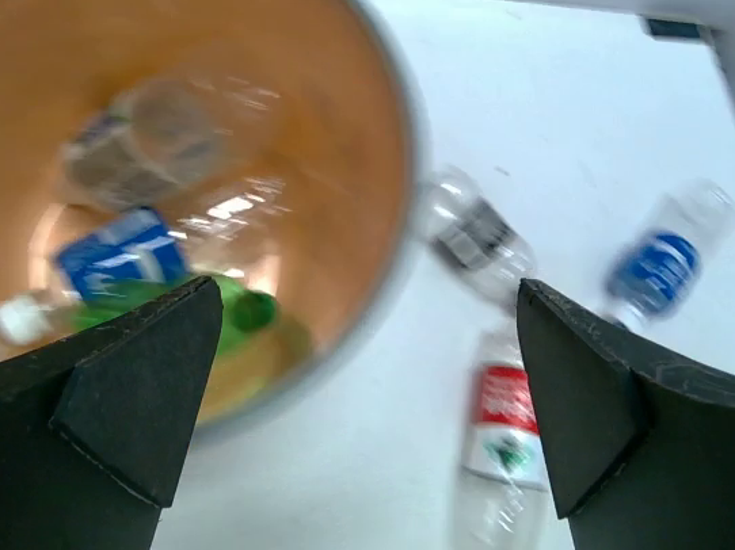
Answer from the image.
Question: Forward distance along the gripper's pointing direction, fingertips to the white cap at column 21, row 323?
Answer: ~7.9 cm.

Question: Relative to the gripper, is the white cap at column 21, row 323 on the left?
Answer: Yes.

